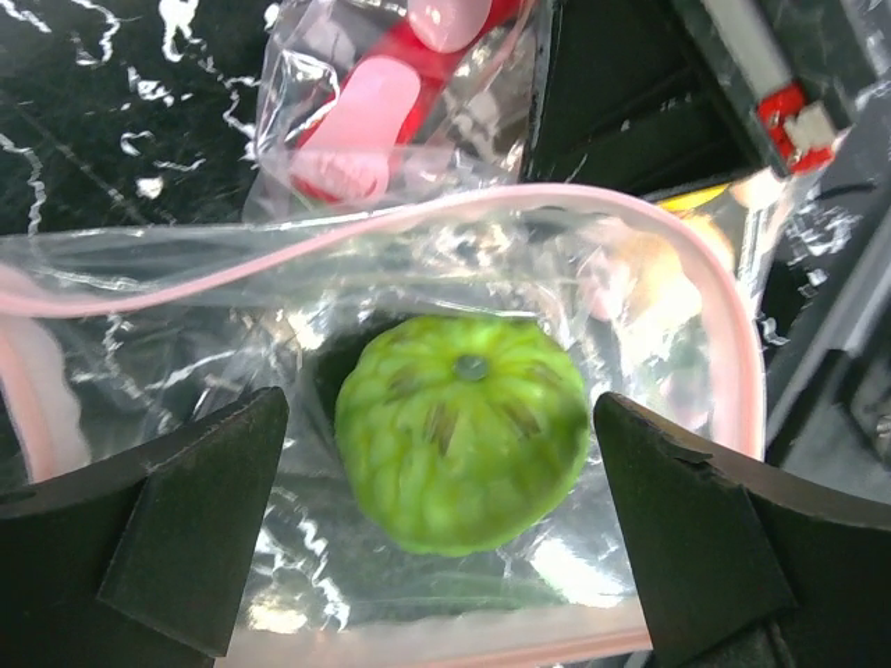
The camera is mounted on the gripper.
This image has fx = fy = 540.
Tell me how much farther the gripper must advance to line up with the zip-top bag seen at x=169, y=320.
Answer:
3.1 centimeters
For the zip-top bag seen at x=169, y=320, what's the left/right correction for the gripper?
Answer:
8.6 centimeters to the left
